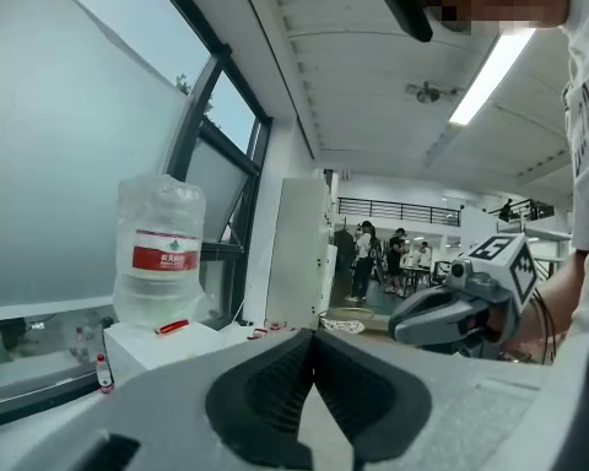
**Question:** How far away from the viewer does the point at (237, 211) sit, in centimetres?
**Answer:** 189.7 cm, roughly.

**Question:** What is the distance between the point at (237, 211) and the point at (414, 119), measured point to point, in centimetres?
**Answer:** Around 238.2 cm.

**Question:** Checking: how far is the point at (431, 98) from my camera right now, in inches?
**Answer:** About 43.3 in.

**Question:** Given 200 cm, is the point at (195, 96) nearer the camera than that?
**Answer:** Yes.

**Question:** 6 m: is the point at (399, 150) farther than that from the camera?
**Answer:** No.

